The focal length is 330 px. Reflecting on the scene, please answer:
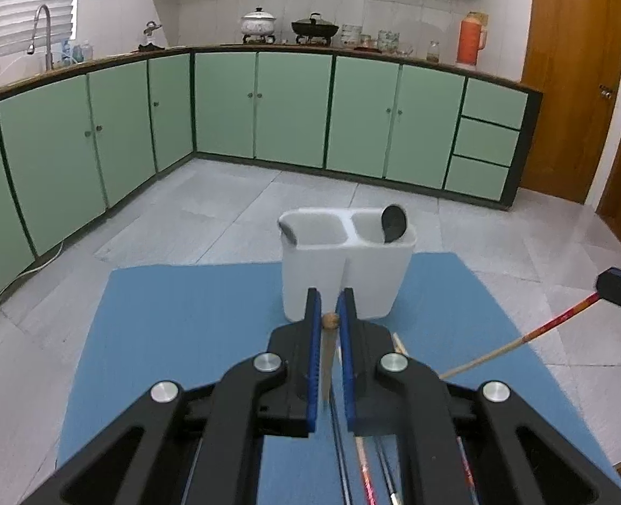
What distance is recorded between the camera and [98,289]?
3.529 ft

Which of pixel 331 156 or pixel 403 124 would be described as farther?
pixel 331 156

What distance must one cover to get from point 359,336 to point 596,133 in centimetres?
284.7

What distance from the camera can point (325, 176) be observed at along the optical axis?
200.8cm

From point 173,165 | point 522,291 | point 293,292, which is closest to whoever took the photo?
point 293,292

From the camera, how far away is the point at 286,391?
0.077m

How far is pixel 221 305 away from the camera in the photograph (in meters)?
0.418

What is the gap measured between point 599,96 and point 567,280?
1579 millimetres

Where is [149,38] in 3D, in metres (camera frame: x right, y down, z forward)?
(-1.191, -1.486, 1.800)

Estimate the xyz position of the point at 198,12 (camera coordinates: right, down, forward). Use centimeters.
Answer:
(-94.3, -188.9, 203.7)

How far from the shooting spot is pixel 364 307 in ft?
1.320

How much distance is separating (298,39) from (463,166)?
129.8cm

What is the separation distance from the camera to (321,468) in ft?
0.844

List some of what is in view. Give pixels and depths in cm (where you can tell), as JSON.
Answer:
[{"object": "blue cloth-covered table", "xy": [177, 324], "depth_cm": 38.4}, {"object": "loose chopsticks", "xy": [369, 486], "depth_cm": 23.9}, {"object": "white two-compartment plastic holder", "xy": [346, 268], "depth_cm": 36.0}, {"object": "plain light wooden chopstick", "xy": [329, 354]}]

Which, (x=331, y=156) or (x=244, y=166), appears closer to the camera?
(x=331, y=156)

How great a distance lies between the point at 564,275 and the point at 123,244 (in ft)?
6.888

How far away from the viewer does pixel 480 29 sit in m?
1.309

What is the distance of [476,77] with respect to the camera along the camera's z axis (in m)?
1.399
